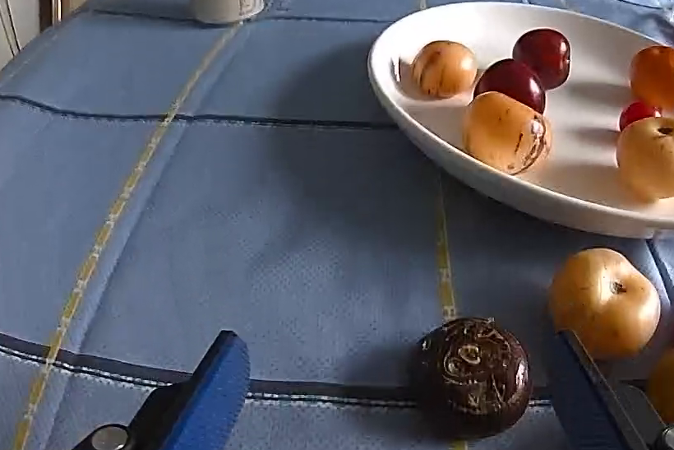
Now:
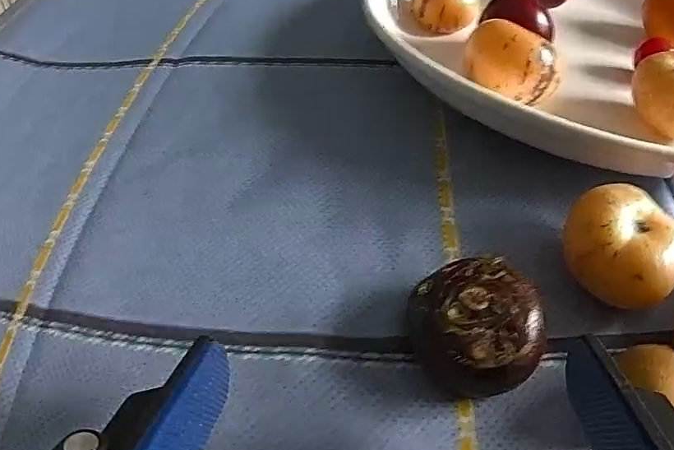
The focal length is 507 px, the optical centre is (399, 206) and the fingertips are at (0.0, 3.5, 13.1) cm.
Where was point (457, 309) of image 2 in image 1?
[455, 363]
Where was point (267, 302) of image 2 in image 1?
[283, 354]
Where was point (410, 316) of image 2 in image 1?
[413, 369]
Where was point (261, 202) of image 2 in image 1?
[274, 262]
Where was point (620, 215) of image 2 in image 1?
[600, 278]
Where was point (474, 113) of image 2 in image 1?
[469, 180]
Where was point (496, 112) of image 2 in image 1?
[489, 182]
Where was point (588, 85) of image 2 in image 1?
[576, 148]
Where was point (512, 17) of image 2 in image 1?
[507, 90]
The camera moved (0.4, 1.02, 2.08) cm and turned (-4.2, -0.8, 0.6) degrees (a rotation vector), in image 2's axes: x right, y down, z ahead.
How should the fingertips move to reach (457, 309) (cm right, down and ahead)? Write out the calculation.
In image 1: (455, 363)
Lens distortion: too large to triangulate
Depth by eye ≈ 13.9 cm
Right of the camera = (x − centre x) × depth ÷ focal length = (457 − 399) × 13.9 ÷ 507 = 1.6 cm
Down from the camera = (y − centre y) × depth ÷ focal length = (309 − 206) × 13.9 ÷ 507 = 2.8 cm
Offset = (right, down, depth) − fingertips = (1.6, 2.8, 13.9) − (0.0, 3.5, 13.1) = (1.6, -0.7, 0.8) cm
Between the fingers? maybe
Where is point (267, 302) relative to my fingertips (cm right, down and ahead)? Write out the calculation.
In image 1: (283, 354)
Lens distortion: small
With the camera's turn undone = (283, 354) rotated by (4.2, 0.8, -0.6) degrees = (294, 315)
Parallax in x = 294 − 267 = 27 px
Pixels from centre = 294 − 399 = -105 px
Depth = (focal length × move right − pixels from centre × move ahead) ÷ parallax = (507 × 0.4 − (-105) × 2.08) ÷ 27 = (202.8 − (-218.4)) ÷ 27 = 421.2 ÷ 27 = 15.6 cm
Right of the camera ≈ -4.2 cm
Down from the camera ≈ 3.1 cm
Offset = (right, down, depth) − fingertips = (-4.2, 3.1, 15.6) − (0.0, 3.5, 13.1) = (-4.2, -0.4, 2.5) cm
Between the fingers? no
